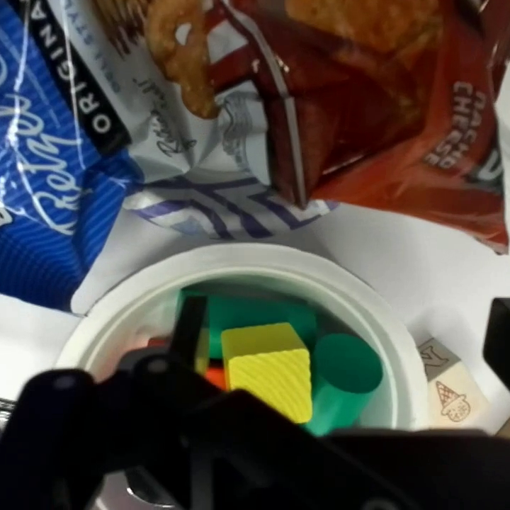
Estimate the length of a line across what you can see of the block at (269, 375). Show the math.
True size ≈ 3.1 cm
Edge pixels: (227, 380), (309, 371)
Size in pixels = √((309 - 227)² + (380 - 371)²) = 82 px
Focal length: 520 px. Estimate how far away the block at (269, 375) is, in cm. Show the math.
Distance from the camera = focal length · true size / size in pixels = 520 · 3.1 / 82 = 19.7 cm
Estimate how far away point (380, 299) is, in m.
0.201
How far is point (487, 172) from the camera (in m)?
0.155
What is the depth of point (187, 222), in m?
0.208
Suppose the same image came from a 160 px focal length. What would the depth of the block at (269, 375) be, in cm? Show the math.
Distance from the camera = focal length · true size / size in pixels = 160 · 3.1 / 82 = 6.0 cm
